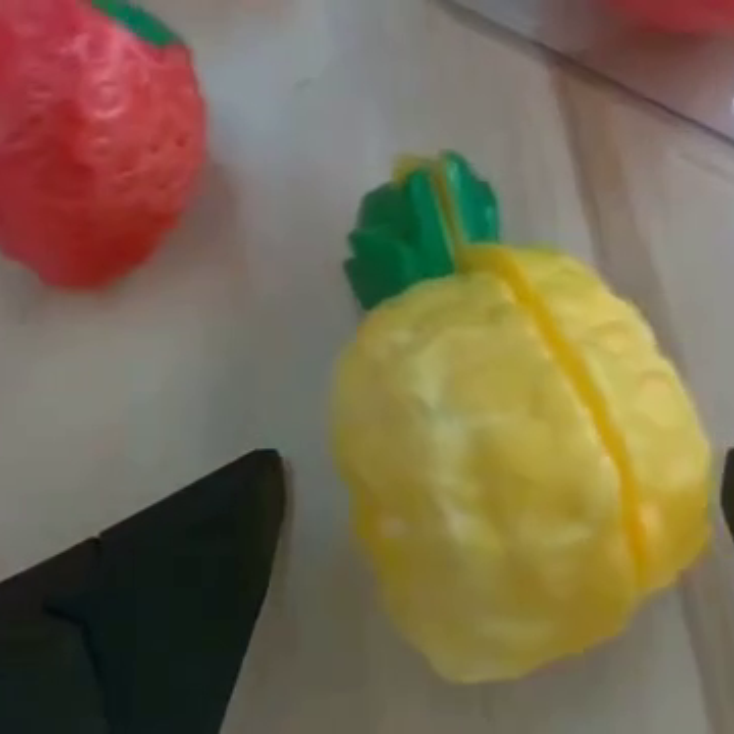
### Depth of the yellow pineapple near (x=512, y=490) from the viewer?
7.2 cm

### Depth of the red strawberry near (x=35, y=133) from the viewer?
8.7 cm

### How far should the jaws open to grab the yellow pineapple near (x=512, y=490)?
4.3 cm

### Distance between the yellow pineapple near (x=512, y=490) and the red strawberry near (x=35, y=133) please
7.8 cm

